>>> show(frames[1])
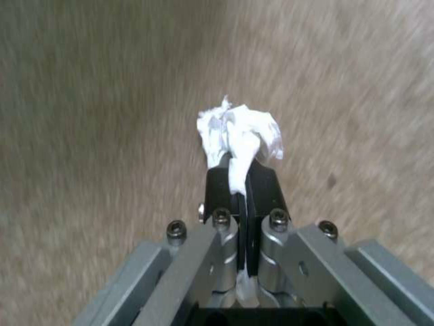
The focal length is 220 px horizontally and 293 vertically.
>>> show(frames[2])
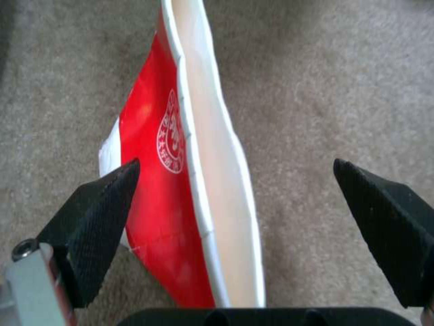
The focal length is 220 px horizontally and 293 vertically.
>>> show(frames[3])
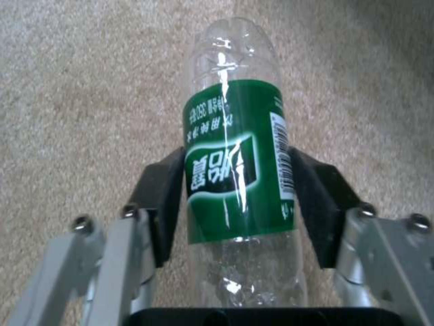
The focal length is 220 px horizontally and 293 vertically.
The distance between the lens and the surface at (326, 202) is 9 centimeters.
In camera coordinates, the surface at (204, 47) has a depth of 13 centimeters.
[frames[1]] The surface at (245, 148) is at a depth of 13 centimeters.
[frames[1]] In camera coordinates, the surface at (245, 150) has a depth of 13 centimeters.
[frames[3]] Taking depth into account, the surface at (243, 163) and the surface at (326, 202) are 4 centimeters apart.
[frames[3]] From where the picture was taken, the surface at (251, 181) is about 10 centimeters away.
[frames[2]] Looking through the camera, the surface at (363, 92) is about 22 centimeters away.
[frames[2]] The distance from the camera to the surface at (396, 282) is 8 centimeters.
